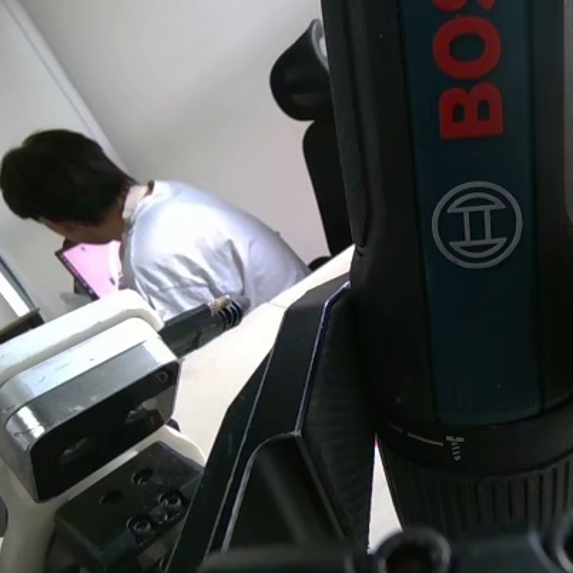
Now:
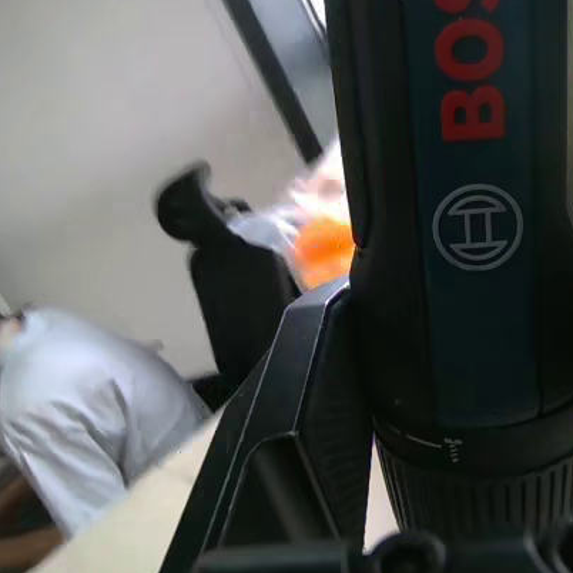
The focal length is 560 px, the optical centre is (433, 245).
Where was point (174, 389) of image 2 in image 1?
[289, 260]
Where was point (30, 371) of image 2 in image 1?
[158, 227]
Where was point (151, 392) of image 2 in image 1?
[268, 256]
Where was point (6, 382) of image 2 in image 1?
[136, 235]
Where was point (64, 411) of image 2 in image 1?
[187, 265]
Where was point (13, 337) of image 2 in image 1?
[144, 198]
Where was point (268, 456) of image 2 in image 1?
on the gripper
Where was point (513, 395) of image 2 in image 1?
on the gripper
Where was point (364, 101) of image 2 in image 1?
on the gripper
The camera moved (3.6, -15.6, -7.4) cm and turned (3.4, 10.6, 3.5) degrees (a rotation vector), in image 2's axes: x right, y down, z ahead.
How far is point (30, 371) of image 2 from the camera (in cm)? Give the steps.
In image 1: (158, 227)
Lens distortion: too large to triangulate
Depth by eye ≈ 93.9 cm
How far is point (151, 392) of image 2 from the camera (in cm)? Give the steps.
In image 1: (268, 256)
Lens distortion: small
Without the rotation = (268, 256) rotated by (-3.4, -10.6, -3.5) degrees = (149, 306)
Shift in y = 306 - 392 = -86 px
Pixels from centre = 306 - 245 = 61 px
Depth = (focal length · move down - pixels from centre · move ahead) / shift = (560 · (-15.6) - 61 · (-7.4)) / (-86) = (-8736 - (-451.4)) / (-86) = -8284.6 / (-86) = 96.3 cm
